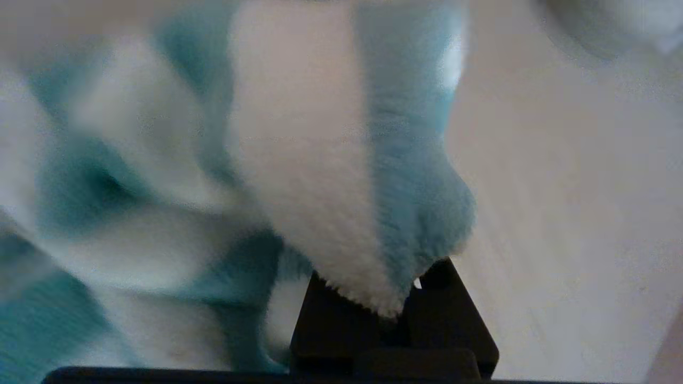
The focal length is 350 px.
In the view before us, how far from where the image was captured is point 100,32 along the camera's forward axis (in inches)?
7.04

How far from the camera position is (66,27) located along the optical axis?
173mm

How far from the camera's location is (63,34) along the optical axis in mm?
171

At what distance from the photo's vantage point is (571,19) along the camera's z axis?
344 mm

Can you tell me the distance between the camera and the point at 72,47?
6.74 inches
